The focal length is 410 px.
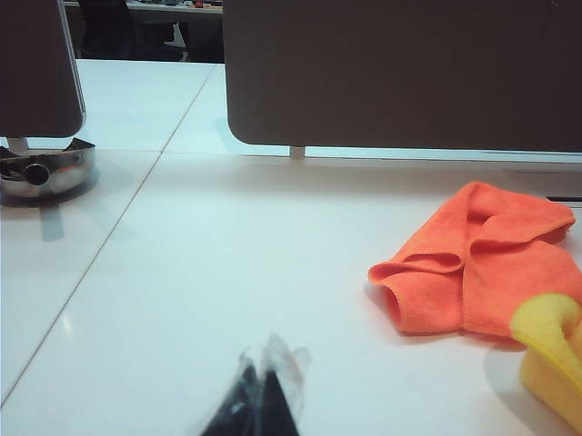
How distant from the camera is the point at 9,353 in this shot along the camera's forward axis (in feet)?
0.941

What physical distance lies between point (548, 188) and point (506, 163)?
8.7cm

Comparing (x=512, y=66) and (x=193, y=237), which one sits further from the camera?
(x=512, y=66)

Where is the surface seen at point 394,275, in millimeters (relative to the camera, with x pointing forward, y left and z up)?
(344, -79, -47)

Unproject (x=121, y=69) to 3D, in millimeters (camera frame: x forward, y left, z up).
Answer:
(1131, 483, 408)

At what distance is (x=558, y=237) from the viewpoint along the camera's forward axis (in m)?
0.443

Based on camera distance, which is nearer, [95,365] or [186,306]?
[95,365]

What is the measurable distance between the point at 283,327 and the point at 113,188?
0.315 meters

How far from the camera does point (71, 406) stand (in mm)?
254

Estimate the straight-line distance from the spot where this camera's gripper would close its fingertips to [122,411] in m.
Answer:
0.203

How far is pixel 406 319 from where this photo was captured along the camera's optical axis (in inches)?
12.16

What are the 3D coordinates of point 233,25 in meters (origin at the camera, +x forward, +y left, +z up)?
(0.520, 0.082, 0.243)

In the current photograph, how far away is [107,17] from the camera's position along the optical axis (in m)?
2.811

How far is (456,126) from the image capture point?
609mm

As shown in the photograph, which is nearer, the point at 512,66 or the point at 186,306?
the point at 186,306

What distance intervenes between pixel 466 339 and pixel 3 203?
19.73 inches

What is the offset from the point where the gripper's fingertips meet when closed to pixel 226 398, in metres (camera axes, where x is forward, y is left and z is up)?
(0.169, 0.036, -0.076)

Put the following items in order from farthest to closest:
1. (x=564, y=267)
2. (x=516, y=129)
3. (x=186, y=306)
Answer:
(x=516, y=129), (x=564, y=267), (x=186, y=306)

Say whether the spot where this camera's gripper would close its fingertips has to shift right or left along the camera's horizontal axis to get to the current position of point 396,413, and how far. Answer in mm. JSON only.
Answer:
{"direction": "right", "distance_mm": 71}

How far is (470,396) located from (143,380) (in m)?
0.215

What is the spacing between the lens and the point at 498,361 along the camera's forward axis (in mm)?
300

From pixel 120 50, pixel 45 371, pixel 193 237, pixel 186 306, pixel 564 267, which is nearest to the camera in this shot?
pixel 45 371

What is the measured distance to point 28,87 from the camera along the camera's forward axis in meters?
0.536

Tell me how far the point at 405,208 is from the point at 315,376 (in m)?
0.278

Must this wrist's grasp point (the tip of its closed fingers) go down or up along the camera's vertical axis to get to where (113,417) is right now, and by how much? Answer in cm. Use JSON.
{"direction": "down", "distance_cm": 8.2}

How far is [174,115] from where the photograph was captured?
2.586ft

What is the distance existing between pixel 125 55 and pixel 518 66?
3.001 m
